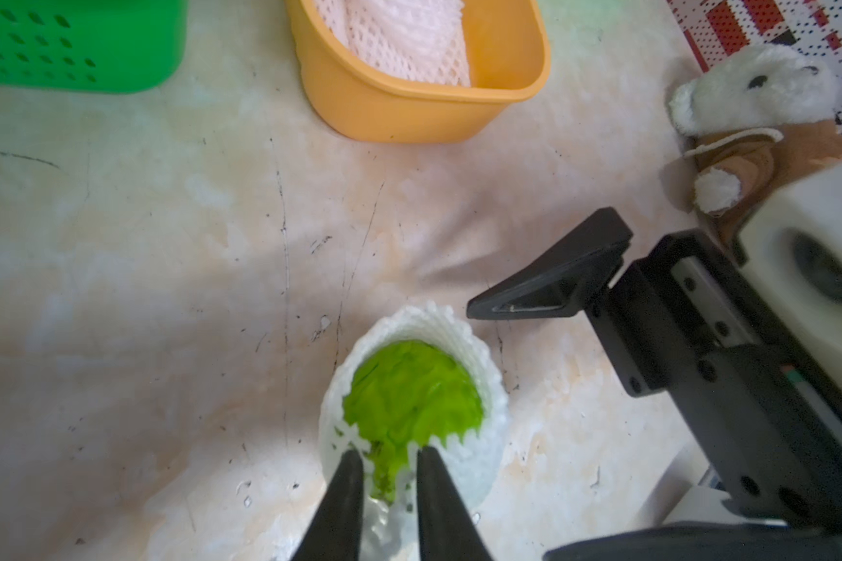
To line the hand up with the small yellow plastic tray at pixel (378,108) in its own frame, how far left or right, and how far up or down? left 0.005 m, up 0.086 m
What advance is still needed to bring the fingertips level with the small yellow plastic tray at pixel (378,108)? 0.140 m
